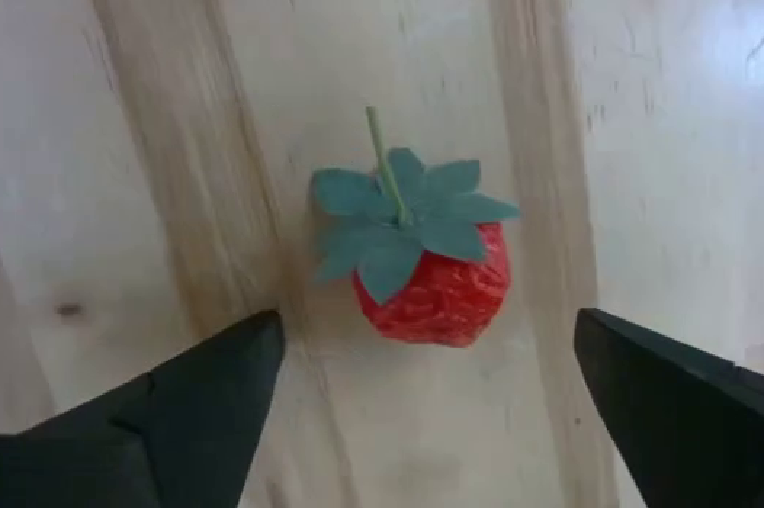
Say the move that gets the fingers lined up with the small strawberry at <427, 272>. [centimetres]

Left by 0.4 cm, then up by 1.9 cm.

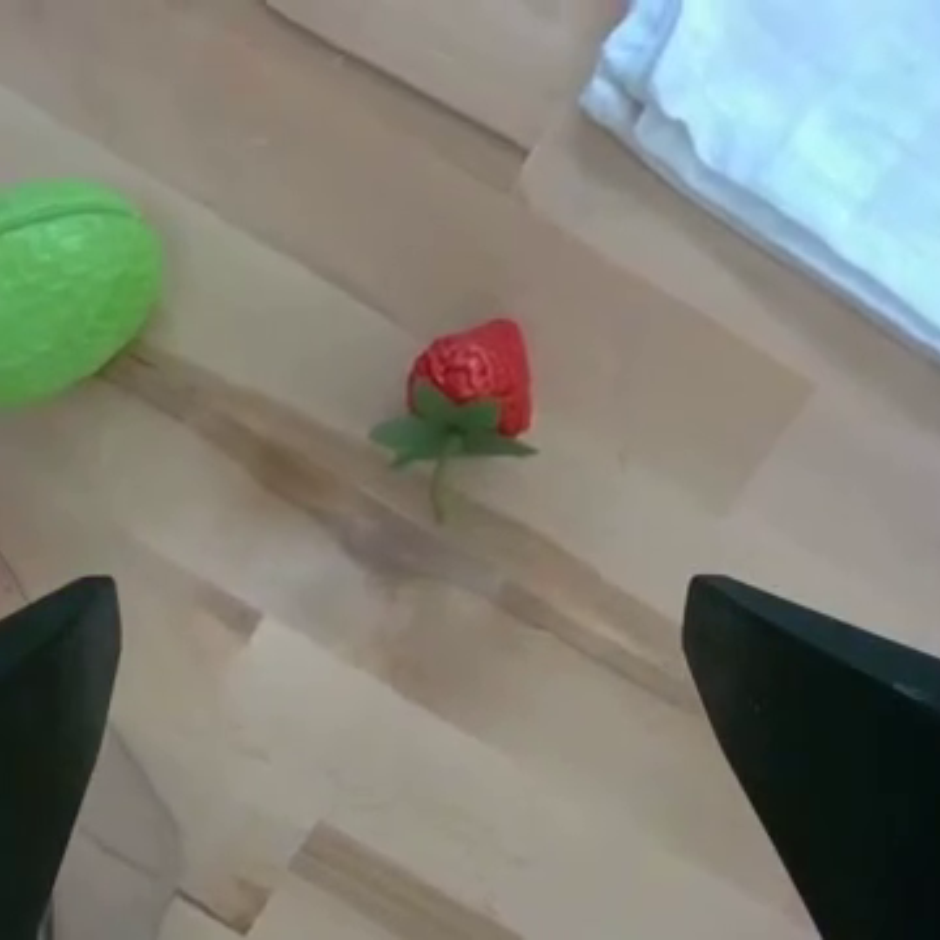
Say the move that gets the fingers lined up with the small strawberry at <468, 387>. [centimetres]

Right by 1.8 cm, then up by 0.3 cm.

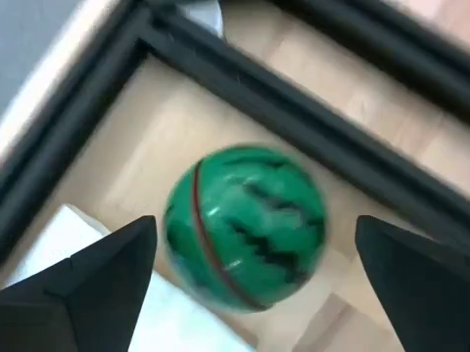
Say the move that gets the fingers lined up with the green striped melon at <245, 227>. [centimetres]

Left by 0.7 cm, then up by 0.3 cm.

